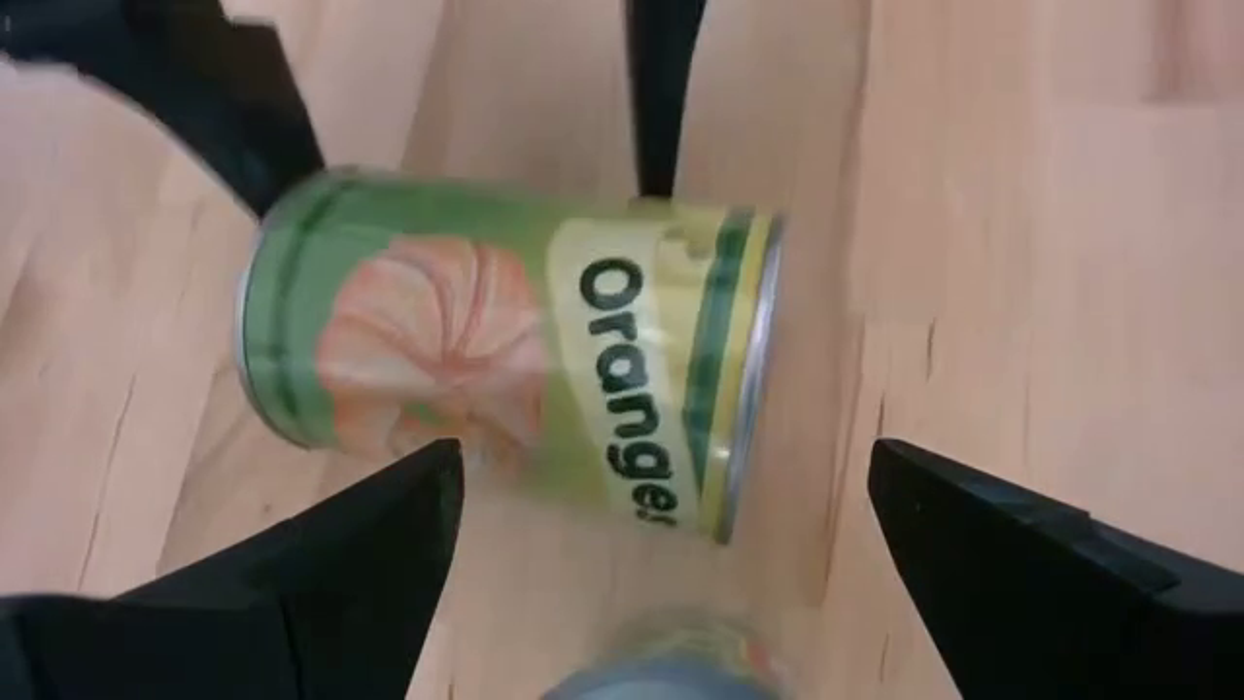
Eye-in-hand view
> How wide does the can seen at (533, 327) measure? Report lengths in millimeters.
56 millimeters.
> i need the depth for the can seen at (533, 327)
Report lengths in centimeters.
11.0 centimeters.
